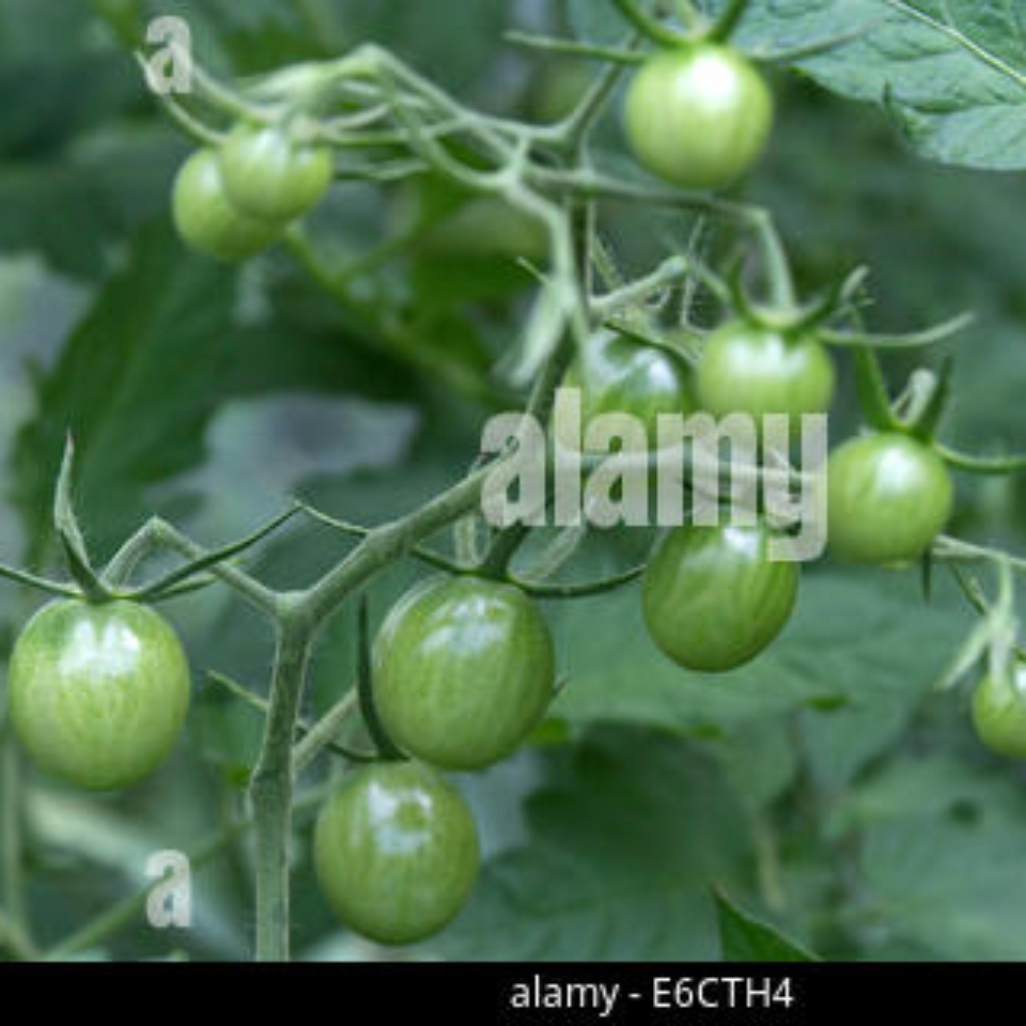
Quick check: how far is the green stem at pixel <277, 790> from the green tomato at pixel <97, 690> in cm? Roughly is fine.
3 centimeters
I need the actual distance from pixel <719, 485> to pixel <113, 732>, not the on-screen one.
1: 5 centimeters
2: 1 centimeter
3: 2 centimeters
4: 9 centimeters
4
Depth estimate for the green tomato at pixel <97, 690>, please.
1: 61 centimeters
2: 40 centimeters
2
distance camera the green stem at pixel <277, 790>
1: 95 centimeters
2: 145 centimeters
3: 41 centimeters
4: 62 centimeters
3
Along the viewing direction, how far away is pixel <152, 238>?
1: 30 centimeters
2: 14 centimeters
3: 61 centimeters
3
